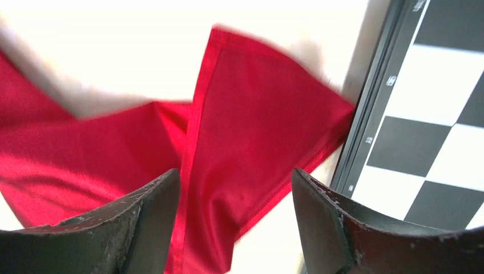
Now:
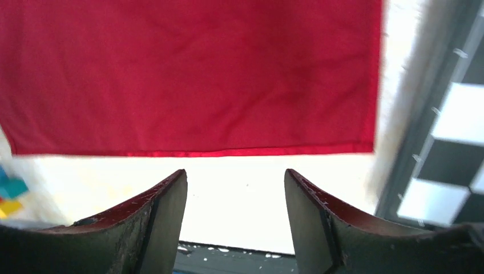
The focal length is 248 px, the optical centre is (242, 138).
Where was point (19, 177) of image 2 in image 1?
out of view
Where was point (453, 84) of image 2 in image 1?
hidden
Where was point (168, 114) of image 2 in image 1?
hidden
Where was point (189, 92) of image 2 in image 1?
hidden
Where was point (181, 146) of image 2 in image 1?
hidden
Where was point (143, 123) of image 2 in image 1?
hidden
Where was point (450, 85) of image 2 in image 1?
hidden
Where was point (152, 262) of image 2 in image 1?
on the gripper
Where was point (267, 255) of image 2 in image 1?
out of view
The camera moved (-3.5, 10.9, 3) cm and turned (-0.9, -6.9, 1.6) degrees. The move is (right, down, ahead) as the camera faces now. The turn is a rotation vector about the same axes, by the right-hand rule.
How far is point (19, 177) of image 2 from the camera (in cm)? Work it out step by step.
In image 1: out of view, so can't triangulate
Depth ~ 38.9 cm
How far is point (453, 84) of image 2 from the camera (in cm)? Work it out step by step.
In image 1: hidden, so can't triangulate
Depth ~ 14.7 cm
